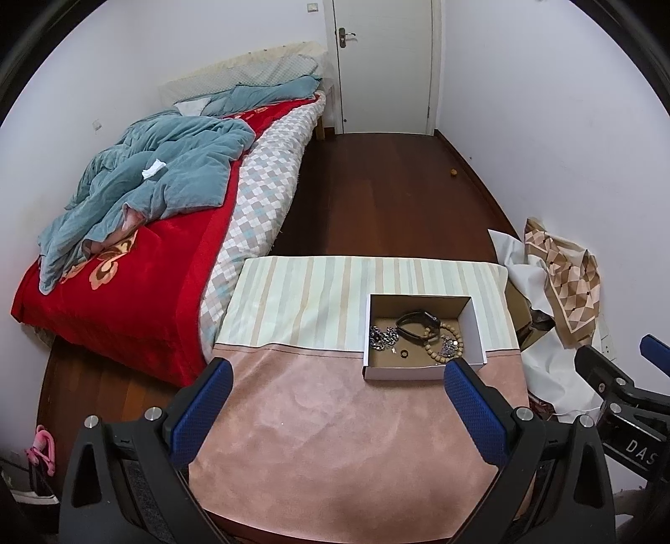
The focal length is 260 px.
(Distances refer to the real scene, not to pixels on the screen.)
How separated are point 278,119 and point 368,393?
1.345 m

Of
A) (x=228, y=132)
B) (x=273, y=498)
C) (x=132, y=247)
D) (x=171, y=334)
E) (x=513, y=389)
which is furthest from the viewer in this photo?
(x=228, y=132)

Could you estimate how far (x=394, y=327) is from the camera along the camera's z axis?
0.436m

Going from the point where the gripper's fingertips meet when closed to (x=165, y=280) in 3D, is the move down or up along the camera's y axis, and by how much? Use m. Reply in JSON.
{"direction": "up", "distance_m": 0.042}

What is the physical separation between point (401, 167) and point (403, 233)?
717mm

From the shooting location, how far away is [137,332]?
1.451 feet

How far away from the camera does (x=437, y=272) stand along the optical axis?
50.4 cm

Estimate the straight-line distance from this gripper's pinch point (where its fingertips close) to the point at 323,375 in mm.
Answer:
287

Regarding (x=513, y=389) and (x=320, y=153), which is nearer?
(x=513, y=389)

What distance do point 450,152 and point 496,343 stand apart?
76.14 inches

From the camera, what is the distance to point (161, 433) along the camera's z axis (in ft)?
0.182

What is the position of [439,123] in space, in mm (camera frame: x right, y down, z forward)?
(938, -1462, 1869)

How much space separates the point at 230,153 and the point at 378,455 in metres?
0.884

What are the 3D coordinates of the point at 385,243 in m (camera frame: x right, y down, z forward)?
(0.232, -0.193, 1.189)

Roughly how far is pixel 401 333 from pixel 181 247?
0.513m

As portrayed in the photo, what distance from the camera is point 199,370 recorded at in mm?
466

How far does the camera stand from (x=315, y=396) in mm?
374

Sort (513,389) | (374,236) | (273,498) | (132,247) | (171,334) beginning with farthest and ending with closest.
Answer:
(374,236), (132,247), (171,334), (513,389), (273,498)

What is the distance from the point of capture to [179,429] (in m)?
0.058

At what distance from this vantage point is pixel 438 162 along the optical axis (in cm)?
168.0

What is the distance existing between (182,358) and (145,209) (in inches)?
18.67

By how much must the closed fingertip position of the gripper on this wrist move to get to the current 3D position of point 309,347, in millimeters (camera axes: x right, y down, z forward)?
(-46, 72, 292)

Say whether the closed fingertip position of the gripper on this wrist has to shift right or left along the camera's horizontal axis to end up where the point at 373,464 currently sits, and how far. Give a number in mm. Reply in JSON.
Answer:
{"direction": "right", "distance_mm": 54}

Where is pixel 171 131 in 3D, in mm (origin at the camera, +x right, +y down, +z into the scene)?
(-683, -630, 755)

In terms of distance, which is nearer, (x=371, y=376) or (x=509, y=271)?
(x=371, y=376)

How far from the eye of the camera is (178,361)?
477mm

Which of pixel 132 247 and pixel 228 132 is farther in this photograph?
pixel 228 132
